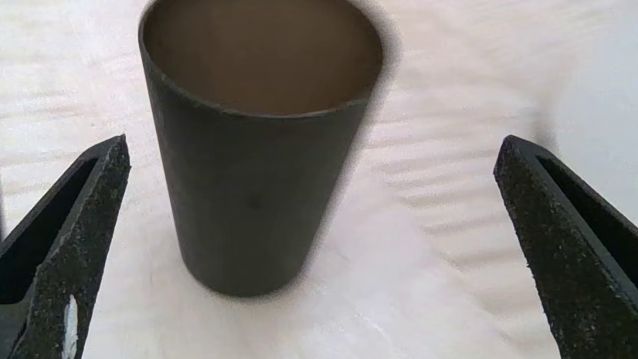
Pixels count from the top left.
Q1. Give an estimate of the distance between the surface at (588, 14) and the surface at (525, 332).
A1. 31.2 cm or so.

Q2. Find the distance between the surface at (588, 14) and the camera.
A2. The depth is 43.0 cm.

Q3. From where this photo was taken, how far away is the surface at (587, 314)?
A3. Somewhere near 9.1 cm.

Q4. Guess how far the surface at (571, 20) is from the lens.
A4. The camera is 41.8 cm from the surface at (571, 20).

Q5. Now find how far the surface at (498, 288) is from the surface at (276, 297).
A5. Just about 10.1 cm.

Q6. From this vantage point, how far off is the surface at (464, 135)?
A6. Its depth is about 30.7 cm.

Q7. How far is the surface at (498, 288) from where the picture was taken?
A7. I'd say 23.9 cm.

